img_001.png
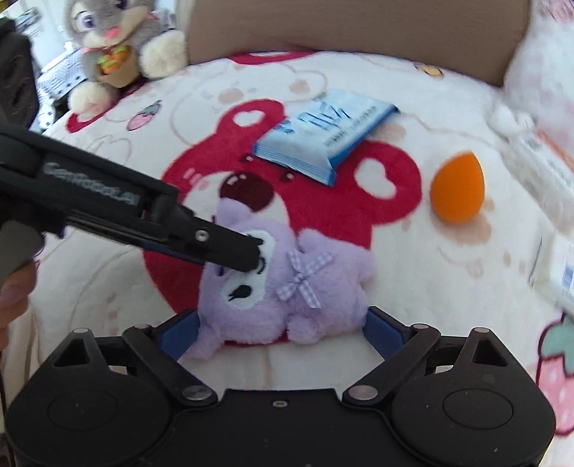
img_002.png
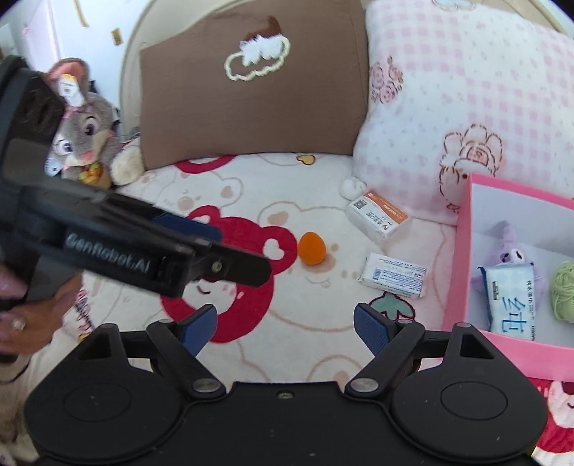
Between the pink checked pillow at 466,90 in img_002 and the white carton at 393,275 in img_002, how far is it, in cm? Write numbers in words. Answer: twenty-nine centimetres
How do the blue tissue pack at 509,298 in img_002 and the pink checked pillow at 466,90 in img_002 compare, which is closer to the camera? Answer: the blue tissue pack
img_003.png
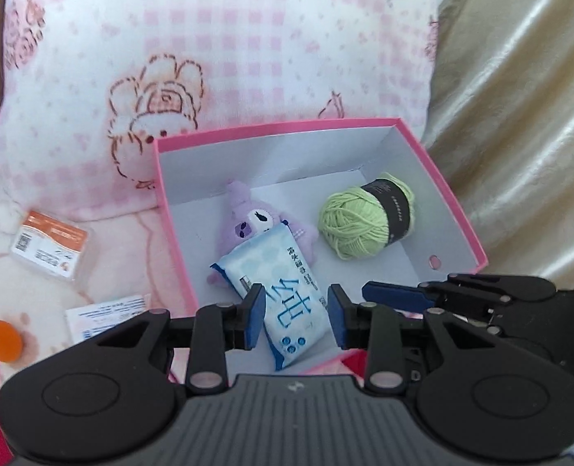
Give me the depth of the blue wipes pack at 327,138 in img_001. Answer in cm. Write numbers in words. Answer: twenty-one centimetres
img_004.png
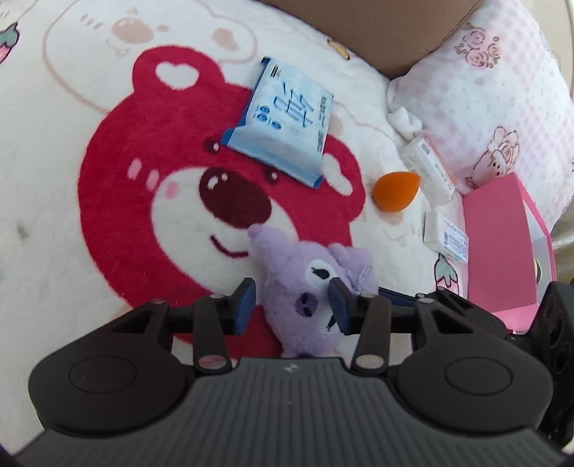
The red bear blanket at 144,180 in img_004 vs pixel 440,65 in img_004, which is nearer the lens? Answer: the red bear blanket at 144,180 in img_004
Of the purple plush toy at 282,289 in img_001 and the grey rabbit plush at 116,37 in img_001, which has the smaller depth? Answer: the purple plush toy
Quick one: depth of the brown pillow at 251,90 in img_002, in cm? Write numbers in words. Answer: forty-four centimetres
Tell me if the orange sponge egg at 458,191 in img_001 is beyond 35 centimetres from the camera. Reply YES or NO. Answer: NO
